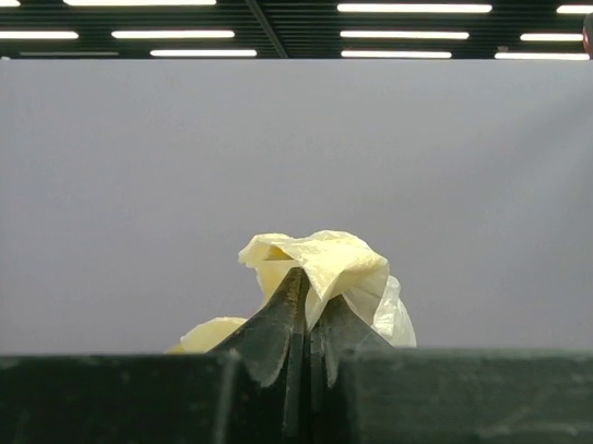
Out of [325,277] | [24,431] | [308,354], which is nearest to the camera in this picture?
[24,431]

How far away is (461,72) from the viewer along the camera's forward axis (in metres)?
0.675

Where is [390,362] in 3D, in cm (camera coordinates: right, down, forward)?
(0.7, 1.0, 3.4)

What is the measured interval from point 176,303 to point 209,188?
0.187 meters

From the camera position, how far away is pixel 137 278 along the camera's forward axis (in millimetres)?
738

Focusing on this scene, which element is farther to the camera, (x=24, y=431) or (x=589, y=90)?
(x=589, y=90)

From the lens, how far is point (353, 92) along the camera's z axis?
2.264 ft

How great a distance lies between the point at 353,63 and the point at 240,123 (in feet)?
0.615

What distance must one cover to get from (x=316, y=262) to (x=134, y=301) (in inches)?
26.13

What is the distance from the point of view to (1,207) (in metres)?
0.743

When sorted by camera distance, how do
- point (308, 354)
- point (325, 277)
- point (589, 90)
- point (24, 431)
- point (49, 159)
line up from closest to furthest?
point (24, 431) < point (308, 354) < point (325, 277) < point (589, 90) < point (49, 159)

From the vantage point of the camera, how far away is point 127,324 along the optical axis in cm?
74.7

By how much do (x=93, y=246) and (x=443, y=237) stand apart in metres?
0.535

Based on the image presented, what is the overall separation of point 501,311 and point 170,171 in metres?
0.542

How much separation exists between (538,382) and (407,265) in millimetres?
691

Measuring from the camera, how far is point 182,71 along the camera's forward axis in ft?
2.310

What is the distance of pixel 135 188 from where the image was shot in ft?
2.376

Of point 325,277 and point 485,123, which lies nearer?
point 325,277

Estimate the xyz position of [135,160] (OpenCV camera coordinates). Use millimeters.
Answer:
(-241, -92, 721)

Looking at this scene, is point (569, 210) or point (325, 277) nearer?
point (325, 277)

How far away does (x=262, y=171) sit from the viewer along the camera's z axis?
2.326 ft

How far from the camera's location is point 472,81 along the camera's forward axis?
67.5 centimetres

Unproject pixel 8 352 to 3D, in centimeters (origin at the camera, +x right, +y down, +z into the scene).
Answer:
(-46.0, 21.0, 76.6)
